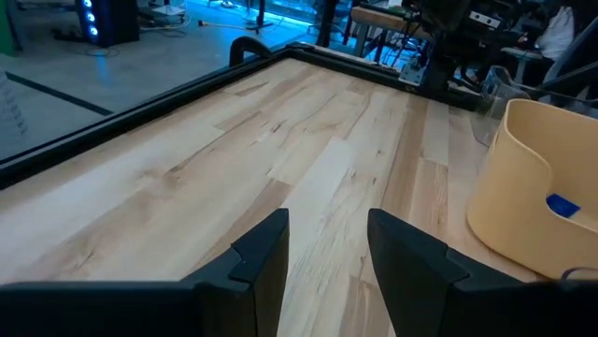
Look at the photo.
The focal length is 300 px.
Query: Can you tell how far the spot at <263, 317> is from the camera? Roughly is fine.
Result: The depth is 68mm.
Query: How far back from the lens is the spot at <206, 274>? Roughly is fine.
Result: 62mm, roughly.
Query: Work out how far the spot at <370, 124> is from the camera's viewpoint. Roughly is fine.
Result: Looks like 532mm.
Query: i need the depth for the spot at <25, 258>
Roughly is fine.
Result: I'd say 229mm.
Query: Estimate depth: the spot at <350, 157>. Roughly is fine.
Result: Roughly 429mm from the viewpoint.
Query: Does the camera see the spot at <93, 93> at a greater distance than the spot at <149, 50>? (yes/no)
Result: No
